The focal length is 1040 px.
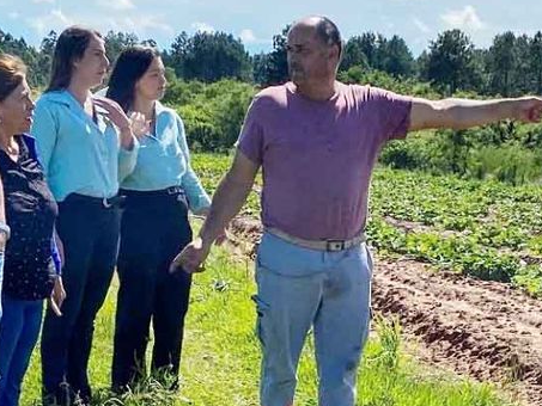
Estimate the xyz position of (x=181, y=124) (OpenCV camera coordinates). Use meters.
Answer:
(-0.45, -0.40, 5.59)

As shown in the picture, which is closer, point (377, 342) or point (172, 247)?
point (172, 247)

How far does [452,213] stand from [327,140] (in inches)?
774

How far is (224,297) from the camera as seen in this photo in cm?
954

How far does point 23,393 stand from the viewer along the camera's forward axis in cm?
578

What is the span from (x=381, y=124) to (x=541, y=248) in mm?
13369

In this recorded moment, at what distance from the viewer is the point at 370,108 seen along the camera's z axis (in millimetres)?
4296

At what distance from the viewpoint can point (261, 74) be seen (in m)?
82.0

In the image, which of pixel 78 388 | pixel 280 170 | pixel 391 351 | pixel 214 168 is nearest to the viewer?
pixel 280 170

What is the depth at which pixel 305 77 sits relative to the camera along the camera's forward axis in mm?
4155

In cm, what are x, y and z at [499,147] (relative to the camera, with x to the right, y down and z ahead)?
(1050, -258, 4725)

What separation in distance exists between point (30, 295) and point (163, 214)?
1.27 metres

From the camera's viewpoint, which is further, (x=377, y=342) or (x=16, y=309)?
(x=377, y=342)

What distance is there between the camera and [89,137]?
491 centimetres

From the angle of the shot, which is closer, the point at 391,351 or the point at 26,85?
the point at 26,85

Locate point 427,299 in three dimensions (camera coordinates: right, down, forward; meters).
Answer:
(1.82, 1.11, 11.89)

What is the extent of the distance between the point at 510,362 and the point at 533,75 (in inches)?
2801

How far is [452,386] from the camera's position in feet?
22.0

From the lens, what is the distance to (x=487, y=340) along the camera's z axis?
9251mm

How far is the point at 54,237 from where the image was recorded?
4.51 meters

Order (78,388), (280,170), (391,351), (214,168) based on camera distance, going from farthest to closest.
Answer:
(214,168), (391,351), (78,388), (280,170)

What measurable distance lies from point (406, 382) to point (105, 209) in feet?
7.90

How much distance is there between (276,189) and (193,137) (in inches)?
2136
